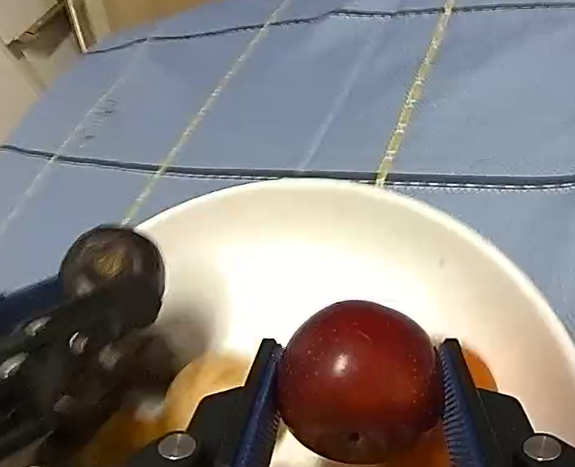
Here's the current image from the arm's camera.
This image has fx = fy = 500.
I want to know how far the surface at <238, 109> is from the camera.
Approximately 341 millimetres
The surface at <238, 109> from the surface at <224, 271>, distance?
Approximately 153 millimetres
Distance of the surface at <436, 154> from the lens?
Approximately 243 millimetres
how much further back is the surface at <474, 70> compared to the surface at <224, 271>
Approximately 44 millimetres
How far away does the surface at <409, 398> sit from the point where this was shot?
Approximately 96 millimetres
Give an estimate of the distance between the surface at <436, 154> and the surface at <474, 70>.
Approximately 74 millimetres
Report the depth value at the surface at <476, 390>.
Approximately 90 millimetres
